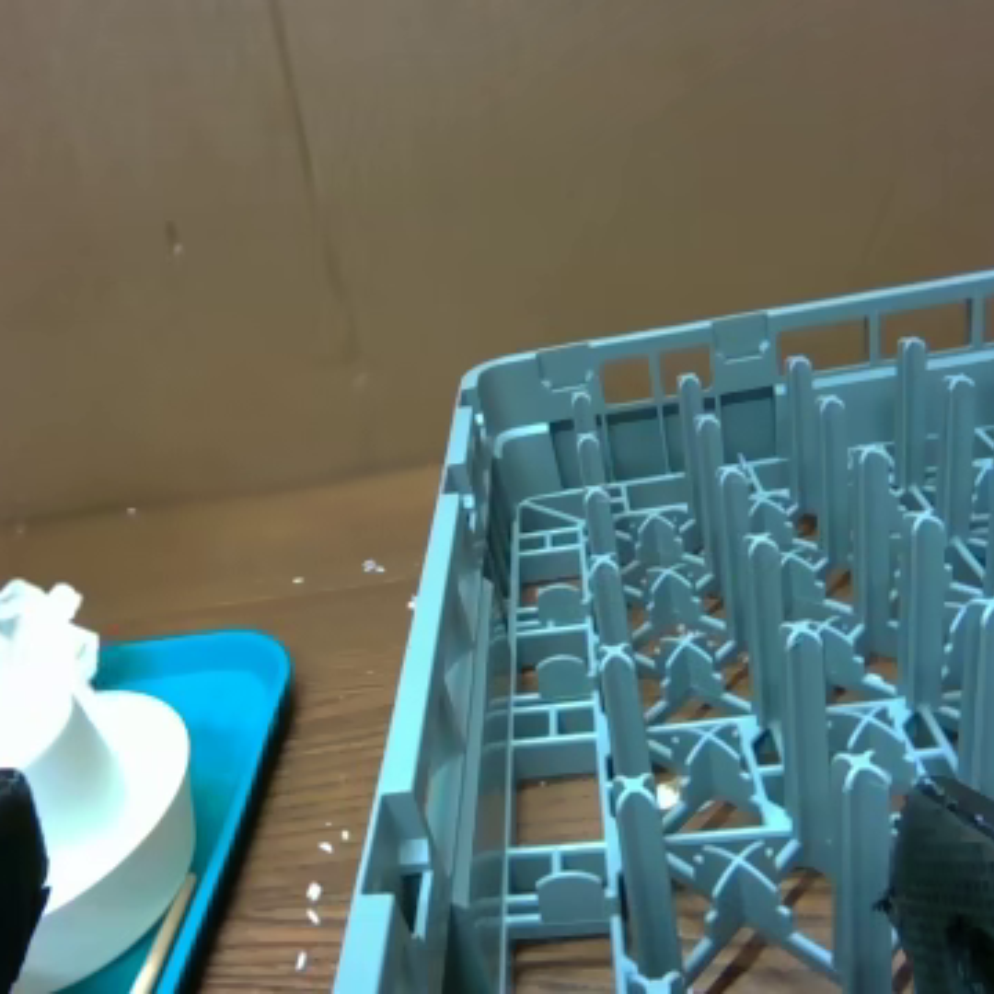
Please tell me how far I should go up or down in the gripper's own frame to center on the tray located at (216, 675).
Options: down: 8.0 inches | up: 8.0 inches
down: 8.0 inches
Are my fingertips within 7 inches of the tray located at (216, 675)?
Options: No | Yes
No
